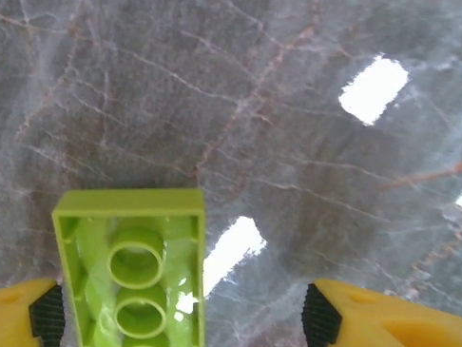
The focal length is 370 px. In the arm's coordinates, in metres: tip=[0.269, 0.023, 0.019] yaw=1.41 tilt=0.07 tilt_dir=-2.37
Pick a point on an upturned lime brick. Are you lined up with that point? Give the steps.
Upturned lime brick: at (129, 292)
Going straight down, the gripper lands at: (183, 295)
Offset right in the image ≈ -0.013 m
Offset up in the image ≈ 0.004 m
Image right, in the arm's axes = (cos(yaw), sin(yaw)) = (cos(1.41), sin(1.41)) = (0.160, 0.987)
Image up, in the arm's axes = (-sin(yaw), cos(yaw)) = (-0.987, 0.160)
Move = offset right × image right + offset up × image up = -0.013 × (0.160, 0.987) + 0.004 × (-0.987, 0.160) = (-0.006, -0.012) m
Target = tip + move = (0.269, 0.023) + (-0.006, -0.012) = (0.263, 0.011) m
Distance to move = √((-0.006)² + (-0.012)²) = 0.013 m
Lined up (within 0.02 m)? 0.013 < 0.02, so yes
